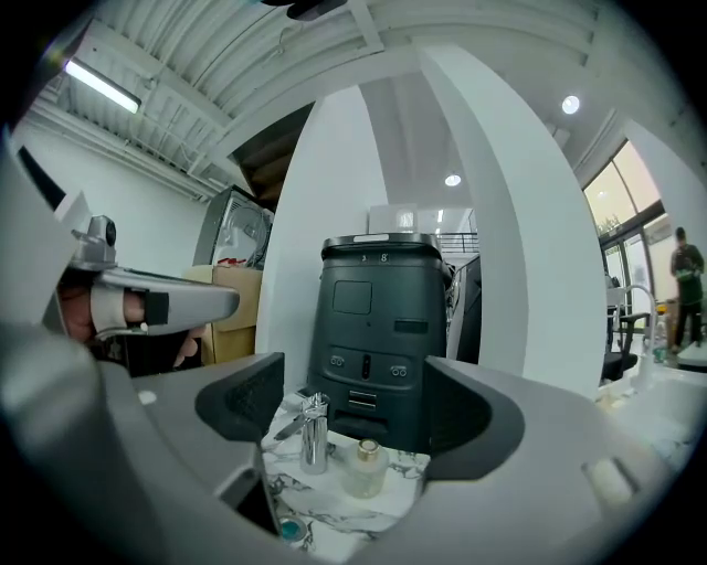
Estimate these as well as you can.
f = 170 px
Input: In this image, is the point at (x=384, y=243) over 0.33 m away from the camera? Write 1 for yes and 0 for no.
Output: 1
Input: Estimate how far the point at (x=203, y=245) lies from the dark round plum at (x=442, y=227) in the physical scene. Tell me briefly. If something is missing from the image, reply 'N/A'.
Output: N/A
